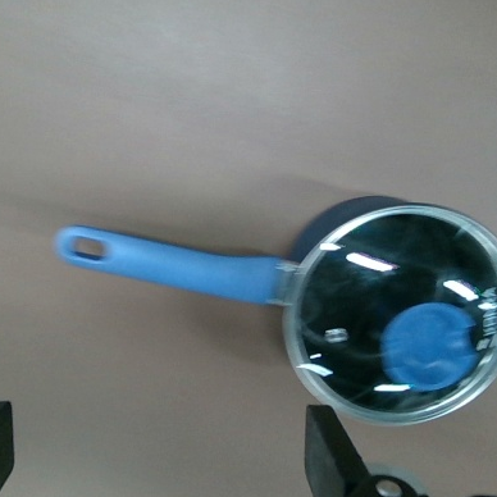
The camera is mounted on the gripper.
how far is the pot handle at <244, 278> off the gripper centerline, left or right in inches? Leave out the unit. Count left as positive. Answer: -1.9
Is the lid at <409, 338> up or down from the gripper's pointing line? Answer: down
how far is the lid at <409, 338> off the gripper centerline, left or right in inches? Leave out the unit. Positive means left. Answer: -5.9
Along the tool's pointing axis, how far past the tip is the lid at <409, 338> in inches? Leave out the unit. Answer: 6.0
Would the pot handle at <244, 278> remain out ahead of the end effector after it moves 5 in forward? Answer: yes
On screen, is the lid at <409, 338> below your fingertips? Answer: no
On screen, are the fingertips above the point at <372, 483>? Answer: yes
